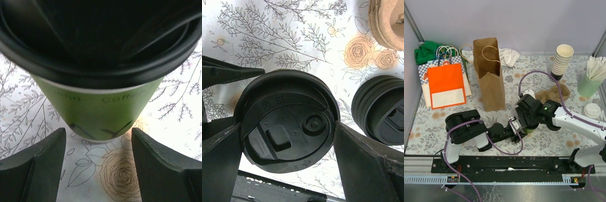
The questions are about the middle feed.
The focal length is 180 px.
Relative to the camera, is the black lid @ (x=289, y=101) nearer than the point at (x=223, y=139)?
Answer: no
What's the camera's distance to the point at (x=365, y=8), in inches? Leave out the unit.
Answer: 9.2
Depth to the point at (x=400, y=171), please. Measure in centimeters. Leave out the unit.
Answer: 6.1
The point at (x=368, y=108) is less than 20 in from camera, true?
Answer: yes
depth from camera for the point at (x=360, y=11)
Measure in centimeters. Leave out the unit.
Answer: 23.4
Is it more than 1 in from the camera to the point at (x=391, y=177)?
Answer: yes
